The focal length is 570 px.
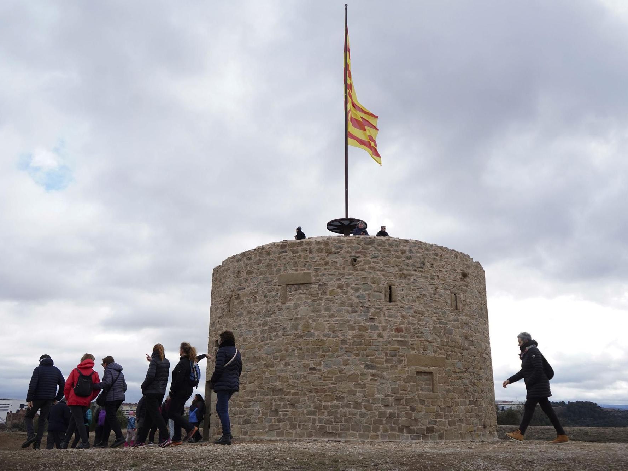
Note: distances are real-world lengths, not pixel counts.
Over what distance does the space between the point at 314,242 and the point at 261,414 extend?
3.79m

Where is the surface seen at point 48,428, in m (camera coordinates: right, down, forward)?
(-4.46, 3.26, 9.59)

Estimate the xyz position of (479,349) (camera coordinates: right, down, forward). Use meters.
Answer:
(3.77, 2.61, 12.96)

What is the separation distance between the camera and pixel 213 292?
47.0 ft

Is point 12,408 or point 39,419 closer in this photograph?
point 39,419

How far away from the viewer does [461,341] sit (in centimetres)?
1246

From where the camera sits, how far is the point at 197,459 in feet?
22.4

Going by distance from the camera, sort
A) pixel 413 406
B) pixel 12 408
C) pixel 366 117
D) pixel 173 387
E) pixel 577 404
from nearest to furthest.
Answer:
1. pixel 173 387
2. pixel 413 406
3. pixel 366 117
4. pixel 577 404
5. pixel 12 408

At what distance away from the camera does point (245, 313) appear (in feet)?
41.8

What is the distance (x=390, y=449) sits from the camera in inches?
327

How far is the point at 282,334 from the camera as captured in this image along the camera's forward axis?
12.0 meters

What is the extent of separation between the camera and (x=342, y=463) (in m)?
6.96

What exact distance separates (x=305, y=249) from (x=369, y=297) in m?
1.74

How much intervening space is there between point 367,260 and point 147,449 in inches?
240

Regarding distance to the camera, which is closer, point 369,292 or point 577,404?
point 369,292

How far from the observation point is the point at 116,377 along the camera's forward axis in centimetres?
900

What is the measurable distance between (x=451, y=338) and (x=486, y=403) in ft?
6.22

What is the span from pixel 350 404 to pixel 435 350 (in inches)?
85.4

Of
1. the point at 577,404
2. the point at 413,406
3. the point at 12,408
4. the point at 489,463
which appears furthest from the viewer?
the point at 12,408

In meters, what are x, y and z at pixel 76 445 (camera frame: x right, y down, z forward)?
(-4.39, 3.88, 10.51)

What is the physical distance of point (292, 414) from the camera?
1145 centimetres

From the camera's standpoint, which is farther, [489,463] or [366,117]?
[366,117]

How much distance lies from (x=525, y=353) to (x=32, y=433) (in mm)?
8371
